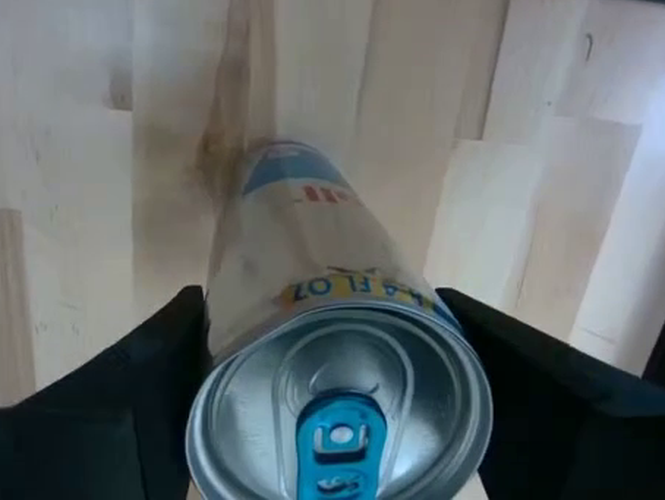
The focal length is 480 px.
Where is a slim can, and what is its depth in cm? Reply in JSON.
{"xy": [331, 368], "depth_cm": 8.1}
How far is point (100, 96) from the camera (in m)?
0.185
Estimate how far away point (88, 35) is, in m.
0.177
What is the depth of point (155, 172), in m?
0.197
